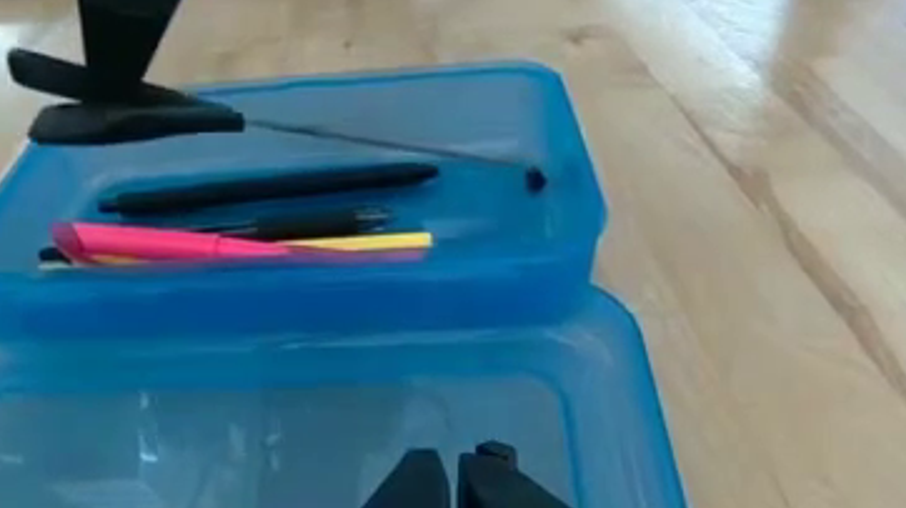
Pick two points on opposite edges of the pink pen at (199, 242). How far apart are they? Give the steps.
Physical span ≈ 8.4 cm
Endpoints: (56, 242), (279, 242)
Span in the image = 279 - 56 = 223 px
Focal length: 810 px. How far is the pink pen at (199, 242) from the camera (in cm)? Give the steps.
Distance from the camera = focal length · physical span / span in the image = 810 · 8.4 / 223 = 30.5 cm
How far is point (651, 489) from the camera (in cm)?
20.8
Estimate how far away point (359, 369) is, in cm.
26.3
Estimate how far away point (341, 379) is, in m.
0.26
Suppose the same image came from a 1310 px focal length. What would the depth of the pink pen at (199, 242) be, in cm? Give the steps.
Distance from the camera = focal length · physical span / span in the image = 1310 · 8.4 / 223 = 49.3 cm
